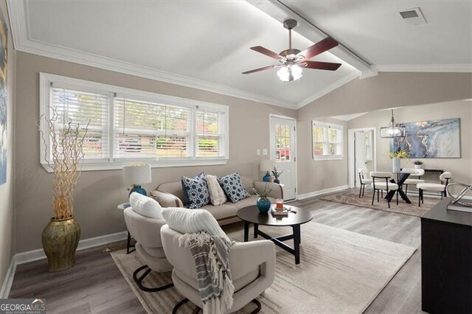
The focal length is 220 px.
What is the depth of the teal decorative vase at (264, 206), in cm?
297.7
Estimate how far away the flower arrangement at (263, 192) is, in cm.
299.7
